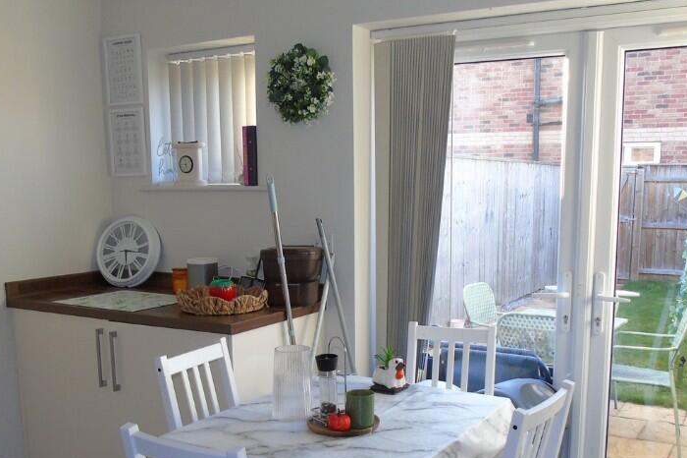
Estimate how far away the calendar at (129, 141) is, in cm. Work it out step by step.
Edges: (125, 107), (129, 176)
Real size ≈ 32.7 cm
Size in pixels = √((129 − 125)² + (176 − 107)²) = 69 px
Focal length ≈ 730 px
Depth = focal length × real size ÷ size in pixels = 730 × 32.7 ÷ 69 = 346.0 cm
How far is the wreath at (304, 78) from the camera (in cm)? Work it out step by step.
Edges: (300, 42), (300, 123)
Real size ≈ 33.8 cm
Size in pixels = 123 − 42 = 81 px
Depth = focal length × real size ÷ size in pixels = 730 × 33.8 ÷ 81 = 304.6 cm
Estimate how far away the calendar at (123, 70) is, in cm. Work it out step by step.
Edges: (121, 36), (125, 105)
Real size ≈ 32.5 cm
Size in pixels = √((125 − 121)² + (105 − 36)²) = 69 px
Depth = focal length × real size ÷ size in pixels = 730 × 32.5 ÷ 69 = 343.8 cm
